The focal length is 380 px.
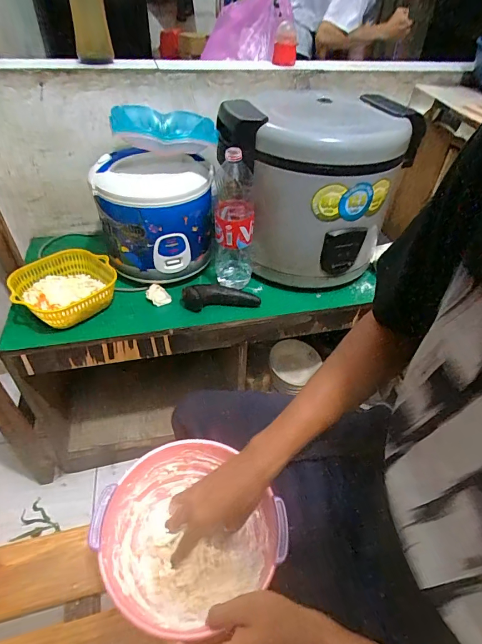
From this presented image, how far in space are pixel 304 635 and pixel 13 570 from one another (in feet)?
1.201

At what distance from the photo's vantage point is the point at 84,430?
41.57 inches

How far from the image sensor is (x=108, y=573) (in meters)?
0.420

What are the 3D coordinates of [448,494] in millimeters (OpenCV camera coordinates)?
(181, 150, 329)

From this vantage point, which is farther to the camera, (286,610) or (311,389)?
(311,389)

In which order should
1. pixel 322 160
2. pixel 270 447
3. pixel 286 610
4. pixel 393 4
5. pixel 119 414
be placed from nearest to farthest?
pixel 286 610
pixel 270 447
pixel 322 160
pixel 119 414
pixel 393 4

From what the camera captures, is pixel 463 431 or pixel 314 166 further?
pixel 314 166

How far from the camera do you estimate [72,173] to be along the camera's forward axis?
93.9 cm

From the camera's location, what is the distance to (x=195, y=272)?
0.894m

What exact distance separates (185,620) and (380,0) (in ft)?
6.383

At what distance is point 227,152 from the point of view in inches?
26.97

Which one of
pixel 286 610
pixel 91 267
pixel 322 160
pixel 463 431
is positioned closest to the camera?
pixel 463 431

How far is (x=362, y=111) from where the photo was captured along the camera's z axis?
0.796 meters

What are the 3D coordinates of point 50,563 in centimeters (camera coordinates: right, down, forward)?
(-24.4, 30.8, 48.4)

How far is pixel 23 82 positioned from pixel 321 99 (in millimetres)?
648

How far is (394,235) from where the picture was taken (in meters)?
1.119

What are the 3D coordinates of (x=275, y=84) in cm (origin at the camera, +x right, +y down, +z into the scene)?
(8.5, -57.9, 92.6)

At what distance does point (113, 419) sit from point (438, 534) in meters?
0.937

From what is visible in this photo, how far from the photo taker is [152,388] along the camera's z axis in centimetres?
110.1

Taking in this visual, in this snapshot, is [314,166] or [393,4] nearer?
[314,166]

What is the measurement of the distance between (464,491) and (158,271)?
690 millimetres

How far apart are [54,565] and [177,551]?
172mm

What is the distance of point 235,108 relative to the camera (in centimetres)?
74.6
